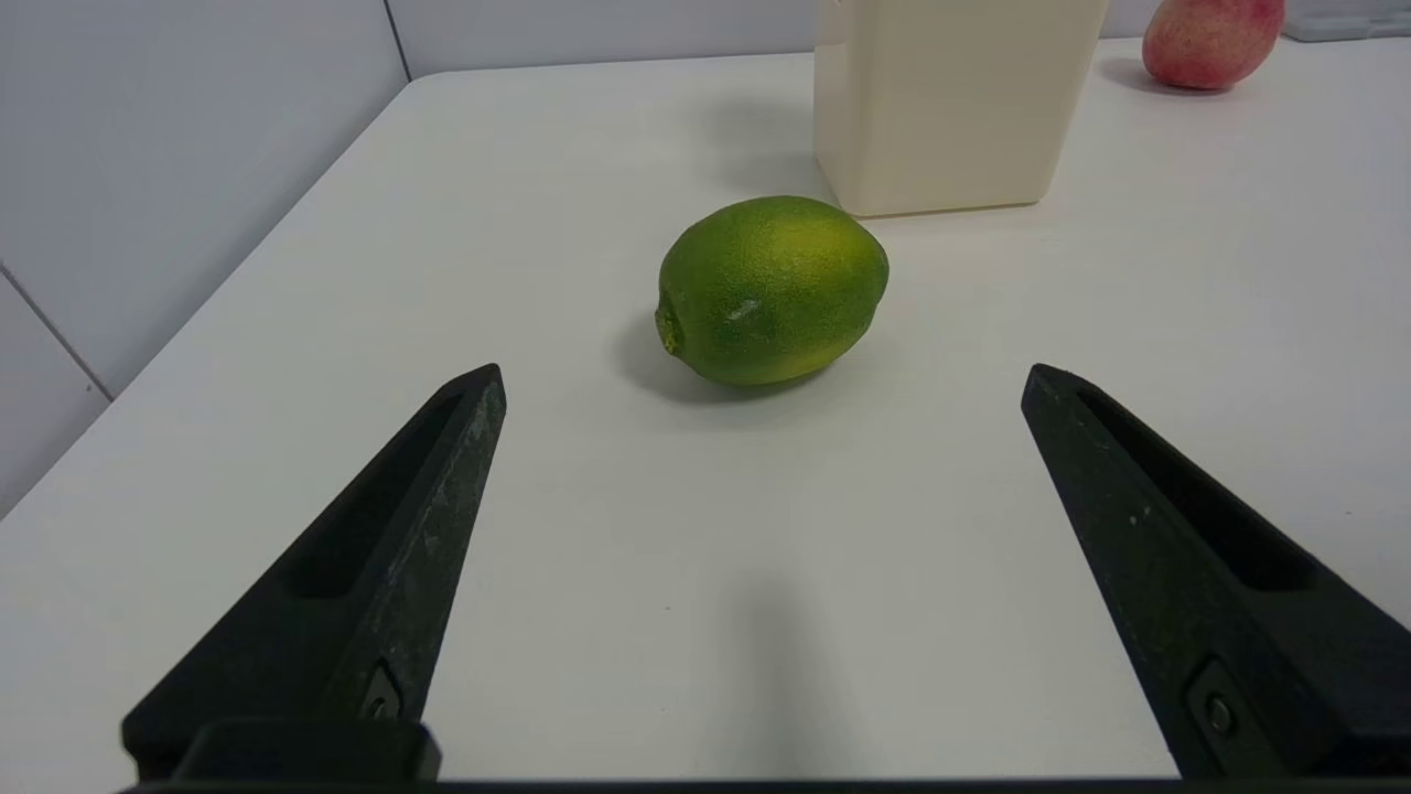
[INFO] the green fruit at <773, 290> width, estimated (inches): 3.3
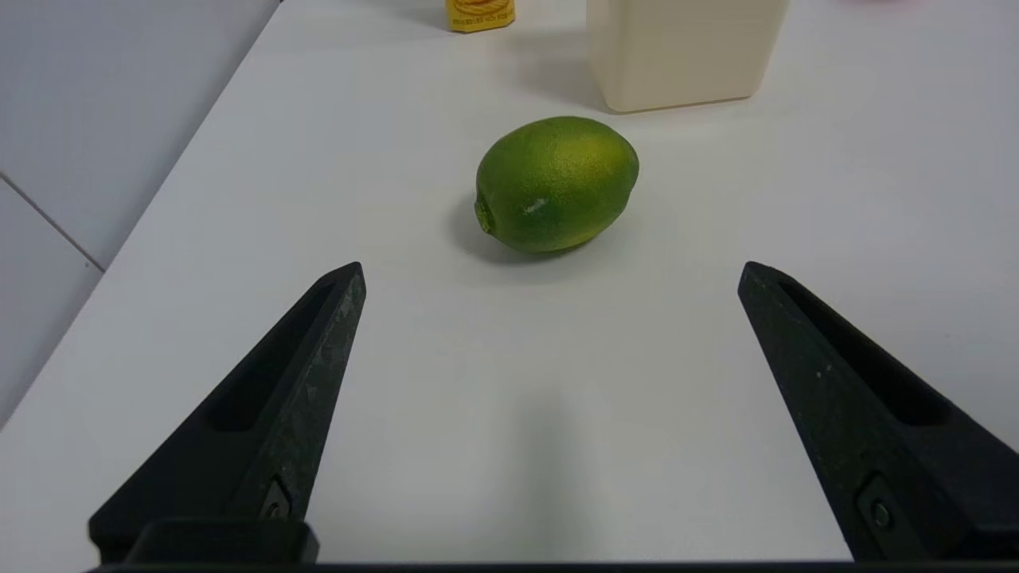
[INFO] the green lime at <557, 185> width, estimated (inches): 3.2
